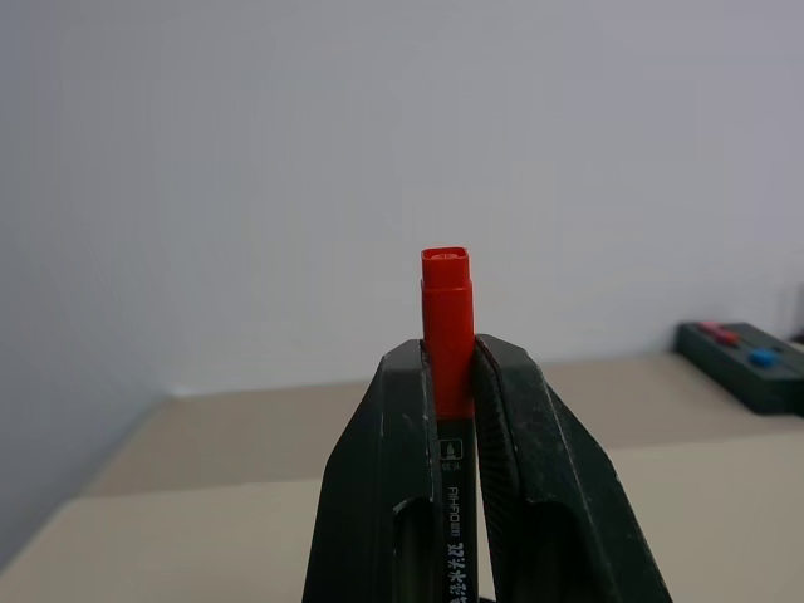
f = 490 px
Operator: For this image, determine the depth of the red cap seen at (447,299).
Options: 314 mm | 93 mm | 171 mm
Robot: 93 mm
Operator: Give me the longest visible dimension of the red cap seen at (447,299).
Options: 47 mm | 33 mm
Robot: 33 mm
